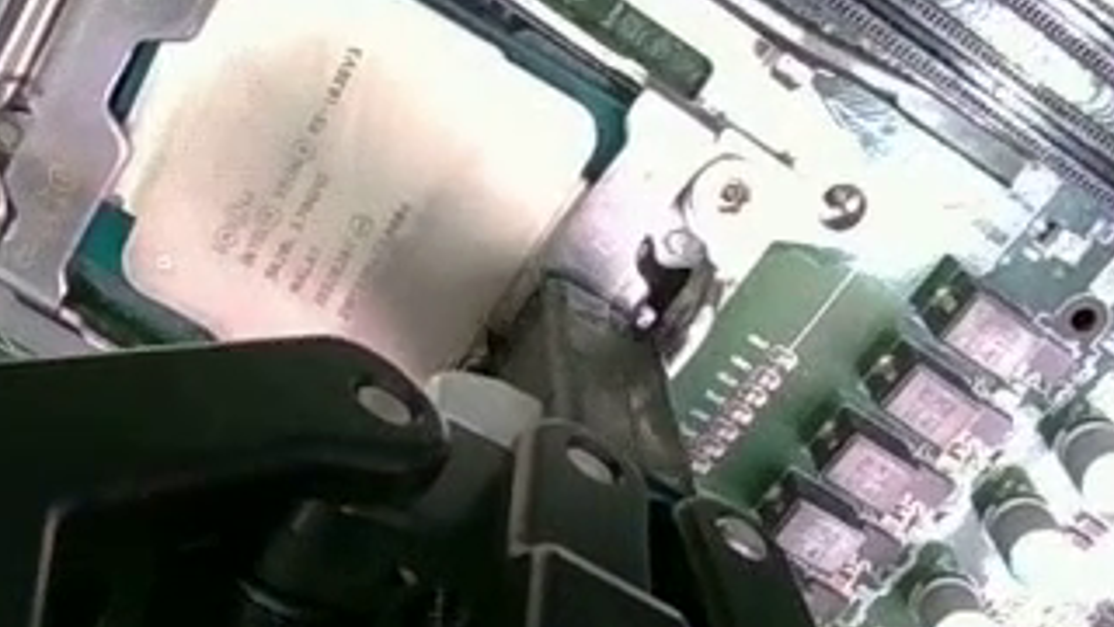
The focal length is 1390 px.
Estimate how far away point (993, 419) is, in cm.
16.1
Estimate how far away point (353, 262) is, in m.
0.149
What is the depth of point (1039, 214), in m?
0.152
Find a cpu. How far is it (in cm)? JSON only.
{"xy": [360, 151], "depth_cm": 14.3}
